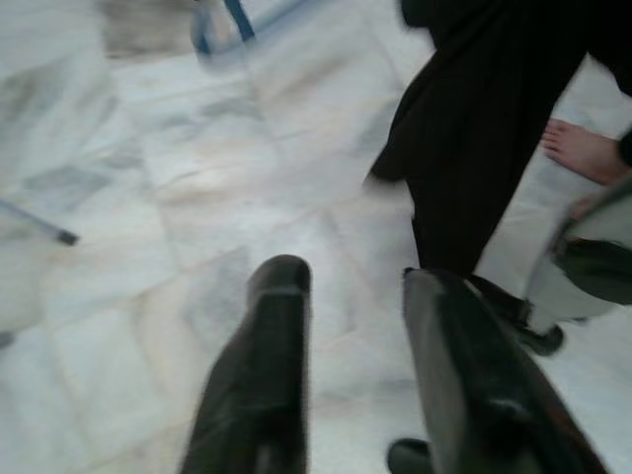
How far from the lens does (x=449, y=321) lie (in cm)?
7.1

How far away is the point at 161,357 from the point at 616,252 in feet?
2.337

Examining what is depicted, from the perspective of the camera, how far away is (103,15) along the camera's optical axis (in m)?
1.043

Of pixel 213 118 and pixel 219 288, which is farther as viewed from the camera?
pixel 213 118

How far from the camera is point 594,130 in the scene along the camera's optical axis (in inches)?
35.03

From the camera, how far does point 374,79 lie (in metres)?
0.910

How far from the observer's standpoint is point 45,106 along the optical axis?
3.121 ft

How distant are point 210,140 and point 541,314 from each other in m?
0.721

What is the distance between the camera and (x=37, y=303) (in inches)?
31.81

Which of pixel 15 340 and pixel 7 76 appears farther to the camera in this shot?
pixel 7 76

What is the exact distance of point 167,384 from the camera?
723 millimetres

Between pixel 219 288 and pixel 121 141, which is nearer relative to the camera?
pixel 219 288

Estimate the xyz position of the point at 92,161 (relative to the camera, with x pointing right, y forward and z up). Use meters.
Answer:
(-0.512, 0.894, 0.174)

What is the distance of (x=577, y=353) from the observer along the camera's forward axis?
0.662 metres

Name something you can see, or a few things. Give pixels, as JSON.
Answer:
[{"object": "shirt", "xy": [473, 147]}]

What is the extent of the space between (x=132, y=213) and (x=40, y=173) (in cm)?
25.3

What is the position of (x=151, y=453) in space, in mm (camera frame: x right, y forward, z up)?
(-289, 682, -368)

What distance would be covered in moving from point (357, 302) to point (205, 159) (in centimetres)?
45.3
